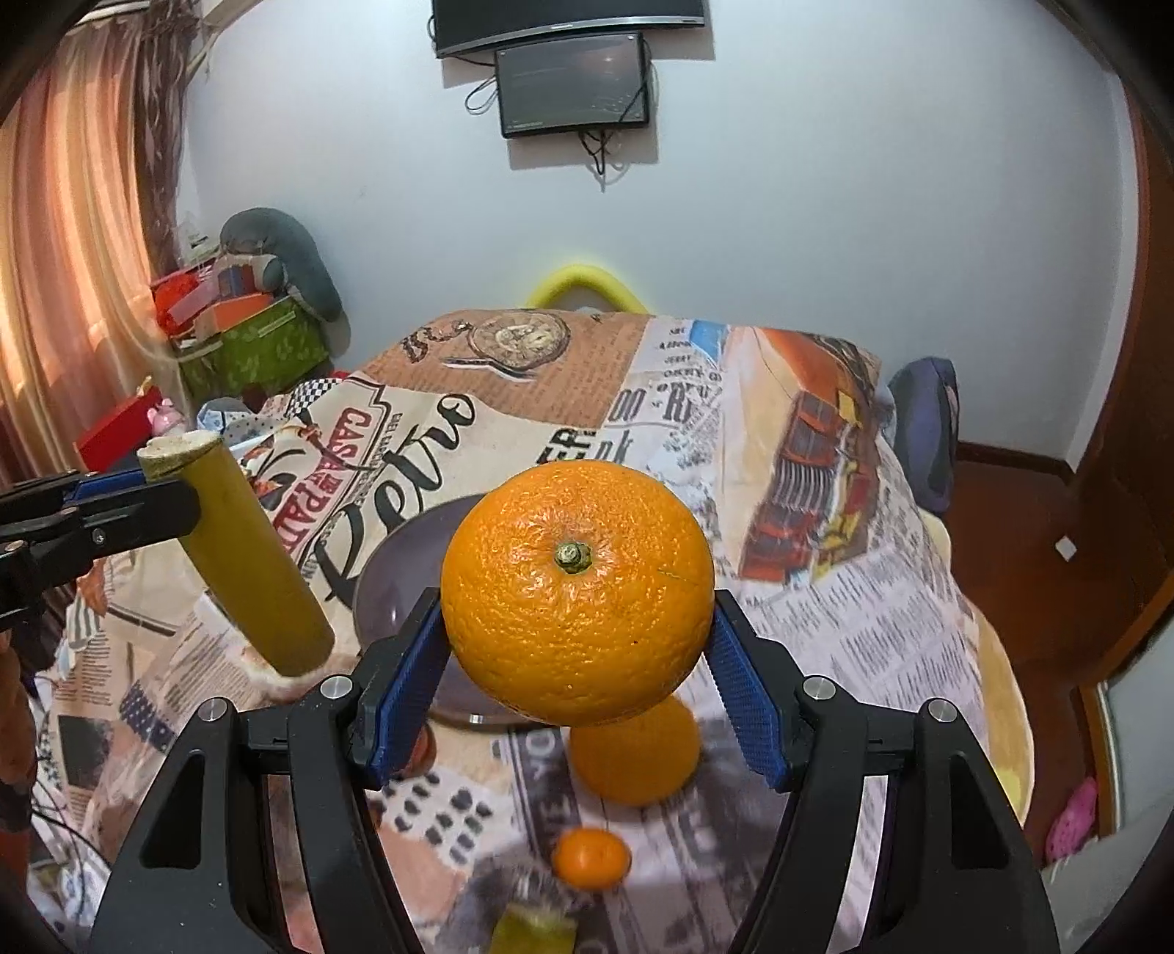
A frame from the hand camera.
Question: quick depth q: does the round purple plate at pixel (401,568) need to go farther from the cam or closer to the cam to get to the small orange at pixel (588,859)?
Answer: Closer

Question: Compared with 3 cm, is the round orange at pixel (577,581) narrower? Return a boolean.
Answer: False

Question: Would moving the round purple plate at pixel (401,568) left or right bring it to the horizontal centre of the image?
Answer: Right

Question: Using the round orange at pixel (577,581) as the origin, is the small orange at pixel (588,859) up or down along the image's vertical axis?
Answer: Down

